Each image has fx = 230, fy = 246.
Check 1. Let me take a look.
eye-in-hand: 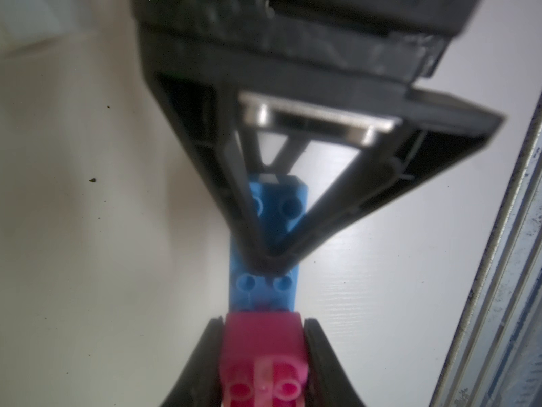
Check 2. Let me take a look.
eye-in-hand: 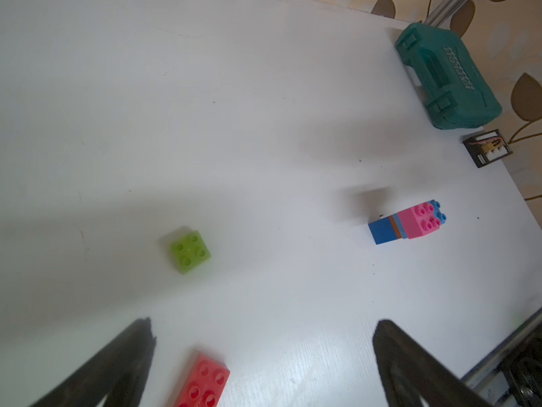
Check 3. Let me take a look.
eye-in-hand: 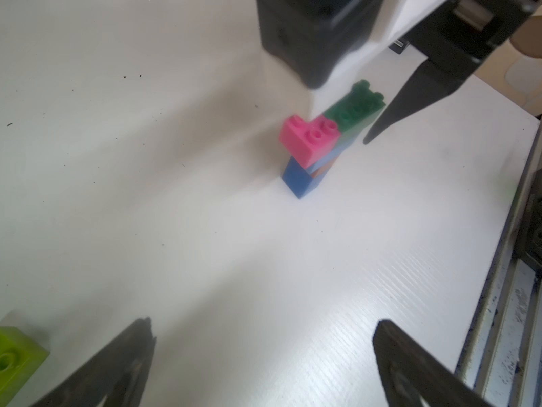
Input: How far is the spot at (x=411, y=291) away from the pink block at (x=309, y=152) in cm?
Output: 17.1
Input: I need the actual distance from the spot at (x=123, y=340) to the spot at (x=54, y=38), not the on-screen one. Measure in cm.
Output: 37.1
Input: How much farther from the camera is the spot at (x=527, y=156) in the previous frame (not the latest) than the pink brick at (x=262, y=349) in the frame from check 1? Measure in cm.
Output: 49.7
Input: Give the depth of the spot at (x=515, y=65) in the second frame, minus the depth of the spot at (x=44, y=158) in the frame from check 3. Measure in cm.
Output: 36.1
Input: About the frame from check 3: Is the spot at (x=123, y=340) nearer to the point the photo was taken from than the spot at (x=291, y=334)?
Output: Yes.
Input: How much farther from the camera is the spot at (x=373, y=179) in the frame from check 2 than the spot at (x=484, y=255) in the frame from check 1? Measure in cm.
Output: 16.7
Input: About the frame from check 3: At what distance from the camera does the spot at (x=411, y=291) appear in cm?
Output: 22.7
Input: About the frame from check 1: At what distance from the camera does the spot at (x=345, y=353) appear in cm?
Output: 22.7
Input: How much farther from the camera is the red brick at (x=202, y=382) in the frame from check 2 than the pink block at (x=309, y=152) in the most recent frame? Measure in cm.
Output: 3.8
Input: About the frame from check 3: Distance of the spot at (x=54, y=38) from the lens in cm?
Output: 26.8
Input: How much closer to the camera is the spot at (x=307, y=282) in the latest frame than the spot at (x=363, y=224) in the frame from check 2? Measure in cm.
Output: 13.7
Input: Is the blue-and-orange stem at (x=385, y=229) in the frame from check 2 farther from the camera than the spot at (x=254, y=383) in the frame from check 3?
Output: Yes.
